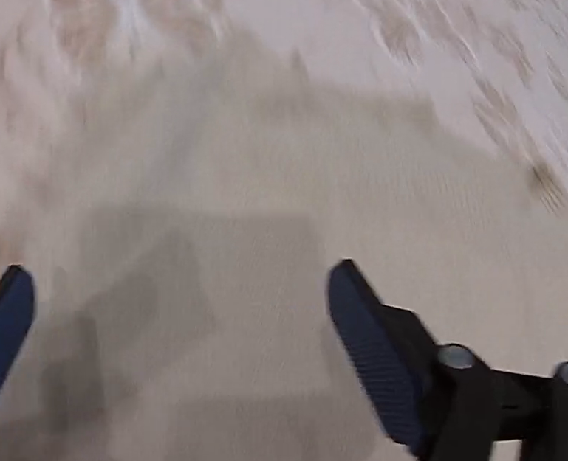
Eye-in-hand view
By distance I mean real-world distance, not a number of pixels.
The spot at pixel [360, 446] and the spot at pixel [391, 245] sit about 11.3 centimeters from each other.
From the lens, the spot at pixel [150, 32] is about 26.8 centimeters away.
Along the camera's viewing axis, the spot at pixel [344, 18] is 36.0 centimeters out.
